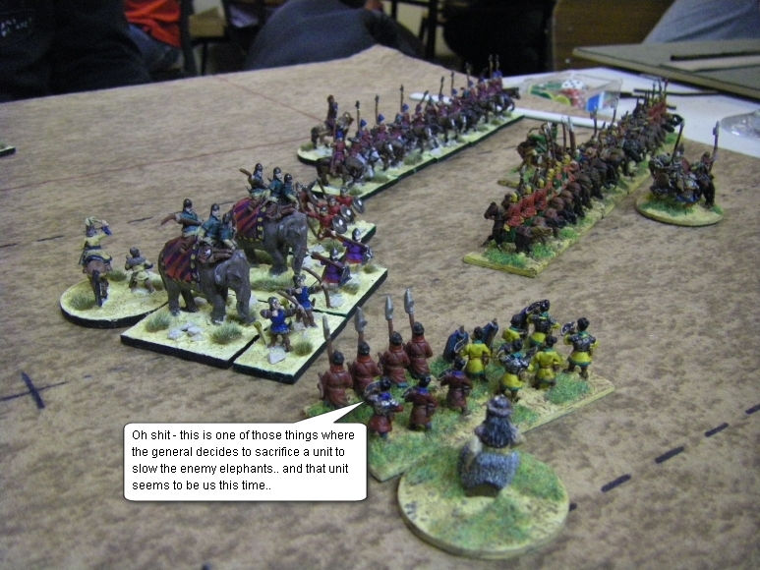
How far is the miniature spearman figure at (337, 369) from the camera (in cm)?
22.3
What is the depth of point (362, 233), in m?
0.345
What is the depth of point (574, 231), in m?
0.379
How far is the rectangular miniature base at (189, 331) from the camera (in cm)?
27.2
